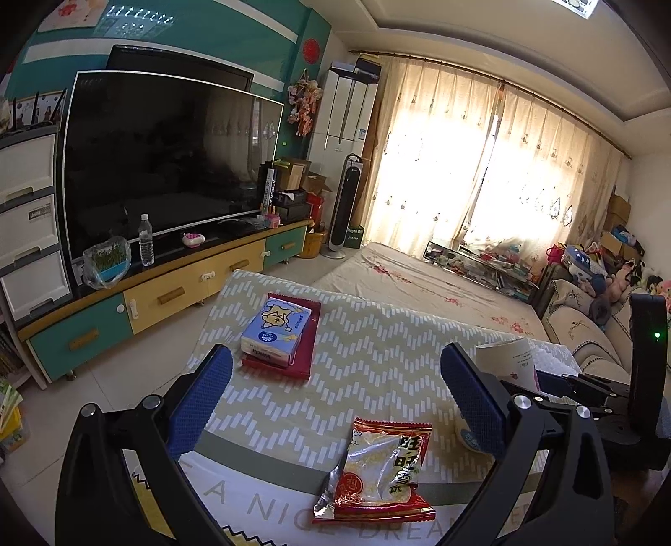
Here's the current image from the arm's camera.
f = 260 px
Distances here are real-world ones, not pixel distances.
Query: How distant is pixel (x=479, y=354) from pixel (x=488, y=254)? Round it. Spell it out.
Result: Two hundred fifty-eight centimetres.
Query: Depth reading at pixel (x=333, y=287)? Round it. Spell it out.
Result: One hundred fifty-one centimetres.
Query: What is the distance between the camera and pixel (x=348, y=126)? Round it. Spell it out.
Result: Two hundred thirteen centimetres.
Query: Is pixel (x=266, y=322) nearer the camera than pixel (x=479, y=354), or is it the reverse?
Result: Pixel (x=479, y=354).
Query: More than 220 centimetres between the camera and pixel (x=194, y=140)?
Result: No.
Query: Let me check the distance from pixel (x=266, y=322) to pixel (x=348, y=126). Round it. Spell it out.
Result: Two hundred thirty-eight centimetres.
